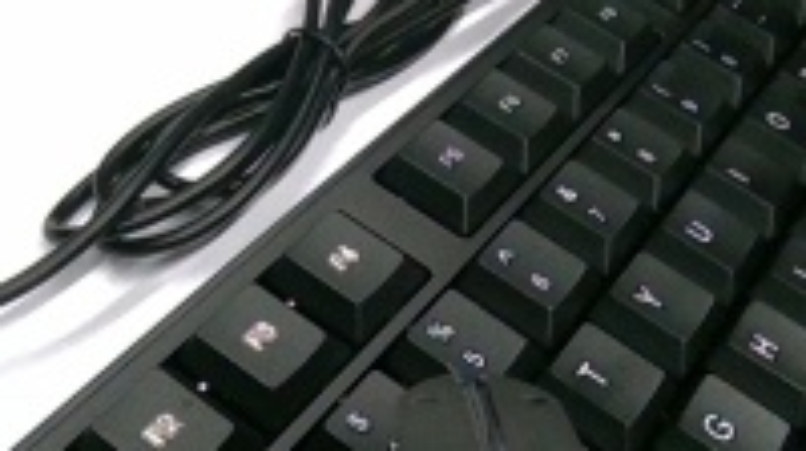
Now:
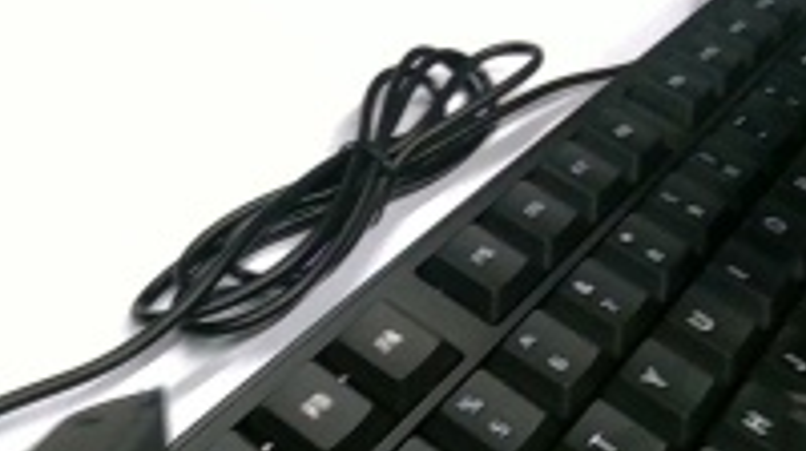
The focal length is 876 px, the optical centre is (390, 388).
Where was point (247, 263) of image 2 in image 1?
[178, 170]
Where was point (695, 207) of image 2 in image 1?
[689, 102]
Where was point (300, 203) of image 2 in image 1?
[238, 100]
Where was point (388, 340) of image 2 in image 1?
[344, 257]
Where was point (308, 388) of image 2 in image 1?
[250, 316]
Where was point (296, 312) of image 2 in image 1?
[236, 225]
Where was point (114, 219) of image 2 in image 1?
[22, 120]
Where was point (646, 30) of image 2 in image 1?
out of view
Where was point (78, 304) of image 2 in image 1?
out of view
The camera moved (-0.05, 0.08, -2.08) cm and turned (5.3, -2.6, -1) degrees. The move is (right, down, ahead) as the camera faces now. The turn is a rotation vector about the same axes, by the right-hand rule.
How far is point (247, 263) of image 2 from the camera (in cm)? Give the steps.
Match in image 1: (178, 170)
Lens distortion: small
Corrected for the turn = (178, 170) rotated by (-5.3, 2.6, 1) degrees = (226, 253)
Disparity in x = 226 − 247 = -21 px
Pixels from centre = 226 − 390 = -164 px
Depth = (focal length × move right − pixels from centre × move ahead) / disparity = (876 × (-0.05) − (-164) × (-2.08)) / (-21) = (-43.8 − 341.12) / (-21) = -384.92 / (-21) = 18.3 cm
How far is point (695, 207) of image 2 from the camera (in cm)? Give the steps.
Match in image 1: (689, 102)
Lens distortion: small
Corrected for the turn = (689, 102) rotated by (-5.3, 2.6, 1) degrees = (730, 191)
Disparity in x = 730 − 695 = 35 px
Pixels from centre = 730 − 390 = 340 px
Depth = (focal length × move right − pixels from centre × move ahead) / disparity = (876 × (-0.05) − 340 × (-2.08)) / 35 = (-43.8 − (-707.2)) / 35 = 663.4 / 35 = 19.0 cm
